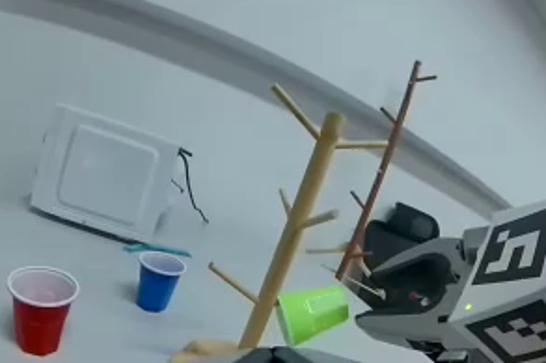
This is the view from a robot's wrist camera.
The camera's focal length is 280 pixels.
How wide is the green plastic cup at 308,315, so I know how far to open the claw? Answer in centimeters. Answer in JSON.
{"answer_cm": 5.1}
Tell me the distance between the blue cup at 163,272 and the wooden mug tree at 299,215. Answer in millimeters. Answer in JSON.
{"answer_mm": 226}
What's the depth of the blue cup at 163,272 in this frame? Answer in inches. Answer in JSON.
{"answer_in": 15.2}
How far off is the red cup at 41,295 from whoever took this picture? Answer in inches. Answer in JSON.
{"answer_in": 10.2}
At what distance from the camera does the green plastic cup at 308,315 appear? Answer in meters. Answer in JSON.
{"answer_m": 0.298}
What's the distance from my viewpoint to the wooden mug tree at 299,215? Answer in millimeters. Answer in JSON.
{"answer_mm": 288}
